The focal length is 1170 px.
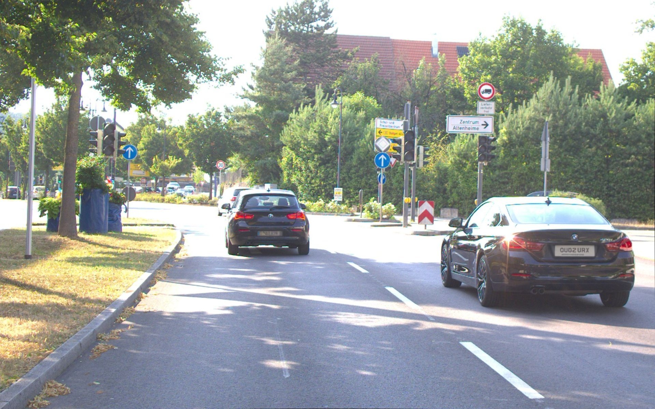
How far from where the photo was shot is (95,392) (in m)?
8.62

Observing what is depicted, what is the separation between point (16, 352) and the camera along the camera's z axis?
9.91 metres

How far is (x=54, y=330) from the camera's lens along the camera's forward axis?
11.4m

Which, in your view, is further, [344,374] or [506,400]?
[344,374]

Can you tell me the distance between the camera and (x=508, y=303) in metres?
14.1

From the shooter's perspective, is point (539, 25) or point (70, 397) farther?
point (539, 25)

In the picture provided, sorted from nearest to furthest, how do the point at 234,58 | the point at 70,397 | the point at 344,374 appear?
the point at 70,397, the point at 344,374, the point at 234,58

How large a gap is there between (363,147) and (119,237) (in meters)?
39.2

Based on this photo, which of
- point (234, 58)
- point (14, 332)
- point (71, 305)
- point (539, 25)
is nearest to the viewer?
point (14, 332)

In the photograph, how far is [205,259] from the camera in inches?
944

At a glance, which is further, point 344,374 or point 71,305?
point 71,305

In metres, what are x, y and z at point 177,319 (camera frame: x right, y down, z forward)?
(-1.68, 1.35, 13.28)

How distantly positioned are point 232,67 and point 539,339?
16.5 metres

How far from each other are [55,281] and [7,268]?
2779 mm

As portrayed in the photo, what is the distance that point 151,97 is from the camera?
99.3 feet

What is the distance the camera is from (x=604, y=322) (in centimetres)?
1336

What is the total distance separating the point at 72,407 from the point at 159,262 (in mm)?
12924

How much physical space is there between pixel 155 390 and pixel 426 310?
626 cm

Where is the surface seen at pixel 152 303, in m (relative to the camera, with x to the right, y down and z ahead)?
(-2.21, 1.32, 14.95)

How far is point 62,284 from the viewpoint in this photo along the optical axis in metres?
16.0

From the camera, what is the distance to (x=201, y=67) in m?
27.1

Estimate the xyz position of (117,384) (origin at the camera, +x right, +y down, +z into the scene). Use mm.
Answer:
(-1611, 1419, 9042)

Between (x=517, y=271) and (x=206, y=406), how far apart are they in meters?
6.21
